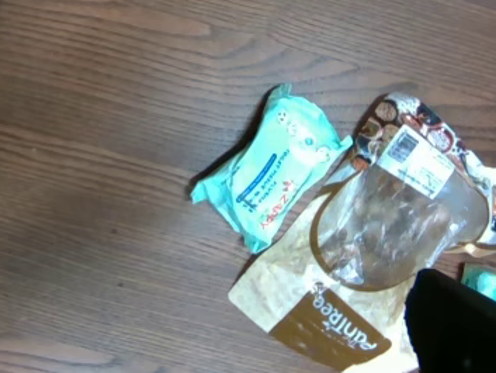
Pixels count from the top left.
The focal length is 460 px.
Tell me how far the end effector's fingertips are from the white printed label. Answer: About 0.311 m.
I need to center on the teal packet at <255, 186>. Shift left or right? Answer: Right.
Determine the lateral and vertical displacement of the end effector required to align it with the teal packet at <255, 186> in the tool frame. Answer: Right: 0.050 m, then down: 0.125 m.
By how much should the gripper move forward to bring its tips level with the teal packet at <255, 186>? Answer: About 0.226 m.
